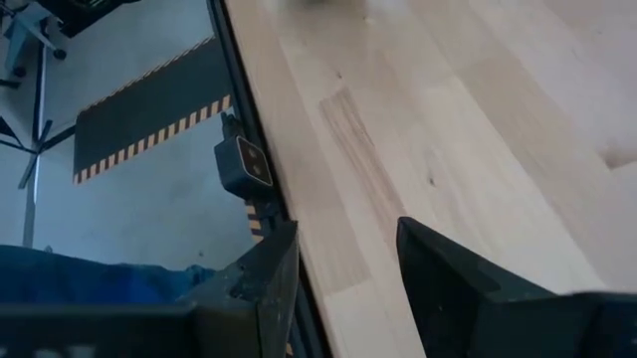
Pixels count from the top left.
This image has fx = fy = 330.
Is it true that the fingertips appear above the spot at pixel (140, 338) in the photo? yes
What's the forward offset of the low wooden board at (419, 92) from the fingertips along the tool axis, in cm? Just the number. 21.1
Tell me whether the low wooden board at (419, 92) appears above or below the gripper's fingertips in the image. above
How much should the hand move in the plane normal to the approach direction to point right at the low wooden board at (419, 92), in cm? right by 8.1, up by 2.6
